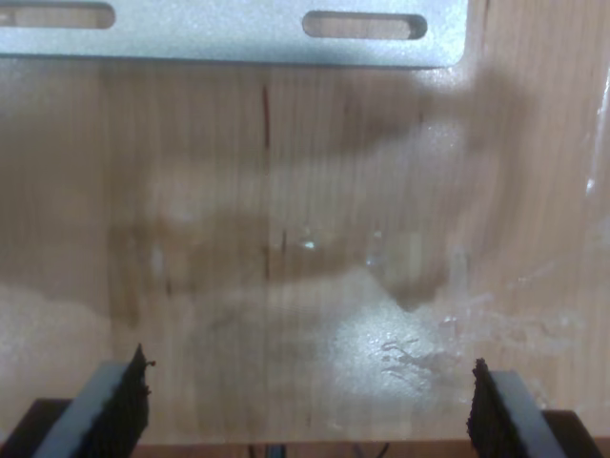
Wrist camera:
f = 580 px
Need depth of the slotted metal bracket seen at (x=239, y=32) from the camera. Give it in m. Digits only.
0.142
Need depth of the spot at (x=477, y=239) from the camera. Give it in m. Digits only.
0.164
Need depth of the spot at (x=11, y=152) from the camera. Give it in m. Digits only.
0.150
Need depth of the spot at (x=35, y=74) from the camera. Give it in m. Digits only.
0.145
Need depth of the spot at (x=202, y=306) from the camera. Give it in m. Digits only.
0.163
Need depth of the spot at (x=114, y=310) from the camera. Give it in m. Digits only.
0.162
